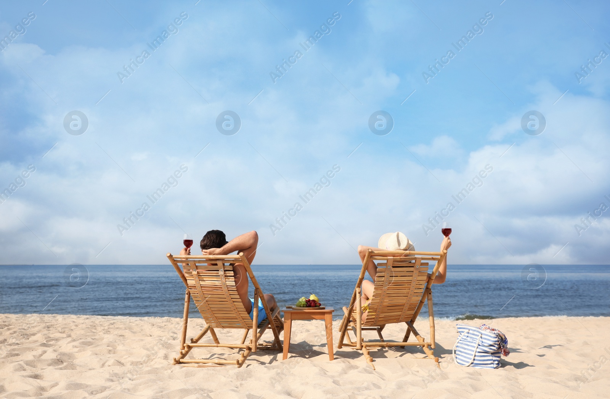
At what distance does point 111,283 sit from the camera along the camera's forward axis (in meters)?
28.7

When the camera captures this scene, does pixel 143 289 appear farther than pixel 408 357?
Yes

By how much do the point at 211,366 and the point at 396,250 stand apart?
7.61 ft

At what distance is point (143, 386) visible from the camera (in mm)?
3107

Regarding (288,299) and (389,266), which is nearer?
(389,266)

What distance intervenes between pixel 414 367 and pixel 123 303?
15.5 meters

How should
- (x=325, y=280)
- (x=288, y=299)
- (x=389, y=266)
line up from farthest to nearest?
(x=325, y=280) → (x=288, y=299) → (x=389, y=266)

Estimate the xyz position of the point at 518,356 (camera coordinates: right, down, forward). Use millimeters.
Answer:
(2603, 1906, 4555)

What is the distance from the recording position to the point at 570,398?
2838 millimetres

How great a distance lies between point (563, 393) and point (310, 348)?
286cm

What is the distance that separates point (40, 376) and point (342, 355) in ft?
10.1

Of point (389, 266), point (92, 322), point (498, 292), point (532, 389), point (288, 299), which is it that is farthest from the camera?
point (498, 292)

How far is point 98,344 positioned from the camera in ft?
16.3

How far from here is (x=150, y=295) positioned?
1909 centimetres

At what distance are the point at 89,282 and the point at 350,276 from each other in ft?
95.1

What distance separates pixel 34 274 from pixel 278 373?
56.2m

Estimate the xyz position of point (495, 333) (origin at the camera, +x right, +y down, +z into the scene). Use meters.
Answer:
(1.99, 1.39, 3.89)

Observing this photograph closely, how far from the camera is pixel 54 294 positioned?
2038cm

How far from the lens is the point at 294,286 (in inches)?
1059

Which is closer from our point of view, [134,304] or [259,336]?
[259,336]

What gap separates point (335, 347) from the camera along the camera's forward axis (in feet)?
16.6

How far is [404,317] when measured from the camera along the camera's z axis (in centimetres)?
444

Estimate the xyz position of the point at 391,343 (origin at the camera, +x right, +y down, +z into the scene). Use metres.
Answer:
(0.96, 1.61, 4.17)
